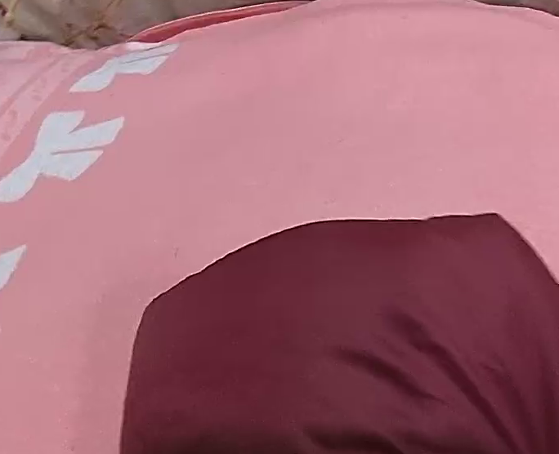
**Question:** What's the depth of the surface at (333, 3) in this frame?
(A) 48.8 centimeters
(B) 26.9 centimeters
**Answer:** A

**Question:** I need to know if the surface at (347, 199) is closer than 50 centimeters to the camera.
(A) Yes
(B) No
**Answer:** A

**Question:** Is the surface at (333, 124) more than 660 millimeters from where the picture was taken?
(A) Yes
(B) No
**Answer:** B

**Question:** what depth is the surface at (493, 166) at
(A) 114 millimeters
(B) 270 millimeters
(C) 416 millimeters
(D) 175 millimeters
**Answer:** B

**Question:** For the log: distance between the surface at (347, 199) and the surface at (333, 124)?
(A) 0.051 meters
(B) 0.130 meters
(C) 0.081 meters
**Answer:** C

